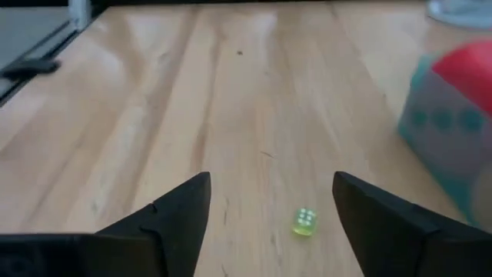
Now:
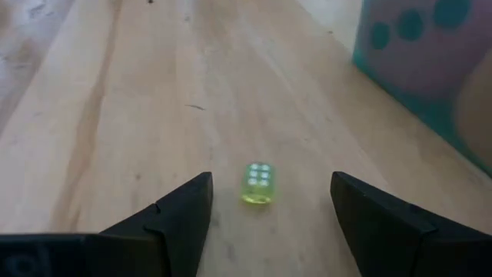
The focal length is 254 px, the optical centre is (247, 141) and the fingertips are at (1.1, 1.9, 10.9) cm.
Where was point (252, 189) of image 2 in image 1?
[300, 226]
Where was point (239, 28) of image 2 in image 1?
[305, 85]
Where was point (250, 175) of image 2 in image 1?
[300, 216]
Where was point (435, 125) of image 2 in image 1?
[456, 199]
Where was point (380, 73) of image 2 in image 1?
[417, 146]
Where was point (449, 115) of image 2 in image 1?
[466, 196]
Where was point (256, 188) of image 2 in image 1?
[302, 226]
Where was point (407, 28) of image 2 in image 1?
[439, 120]
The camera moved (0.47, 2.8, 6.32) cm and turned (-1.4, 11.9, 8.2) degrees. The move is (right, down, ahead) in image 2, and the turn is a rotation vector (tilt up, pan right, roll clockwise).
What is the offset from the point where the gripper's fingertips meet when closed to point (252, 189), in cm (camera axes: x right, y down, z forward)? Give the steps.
In image 1: (300, 226)
Lens distortion: small
Corrected for the turn = (300, 226) rotated by (1.4, -11.9, -8.2) degrees = (257, 213)
Shift in y = 213 − 189 = 24 px
Pixels from centre = 213 − 141 = 72 px
Depth = (focal length × move down − pixels from centre × move ahead) ÷ shift = (254 × 2.8 − 72 × 6.32) ÷ 24 = (711.2 − 455.04) ÷ 24 = 256.16 ÷ 24 = 10.7 cm
Right of the camera = (x − centre x) × depth ÷ focal length = (252 − 247) × 10.7 ÷ 254 = 0.2 cm
Down from the camera = (y − centre y) × depth ÷ focal length = (189 − 141) × 10.7 ÷ 254 = 2.0 cm
From the fingertips = (right, down, depth) − fingertips = (0.2, 2.0, 10.7) − (1.1, 1.9, 10.9) = (-0.9, 0.1, -0.2) cm
Would the fingertips close on that exact spot? yes
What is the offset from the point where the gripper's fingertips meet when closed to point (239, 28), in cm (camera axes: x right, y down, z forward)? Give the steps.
In image 1: (305, 85)
Lens distortion: small
Corrected for the turn = (305, 85) rotated by (1.4, -11.9, -8.2) degrees = (243, 76)
Shift in y = 76 − 28 = 48 px
Pixels from centre = 76 − 141 = -65 px
Depth = (focal length × move down − pixels from centre × move ahead) ÷ shift = (254 × 2.8 − (-65) × 6.32) ÷ 48 = (711.2 − (-410.8)) ÷ 48 = 1122 ÷ 48 = 23.4 cm
Right of the camera = (x − centre x) × depth ÷ focal length = (239 − 247) × 23.4 ÷ 254 = -0.7 cm
Down from the camera = (y − centre y) × depth ÷ focal length = (28 − 141) × 23.4 ÷ 254 = -10.4 cm
From the fingertips = (right, down, depth) − fingertips = (-0.7, -10.4, 23.4) − (1.1, 1.9, 10.9) = (-1.8, -12.3, 12.5) cm
Would the fingertips close on that exact spot? no
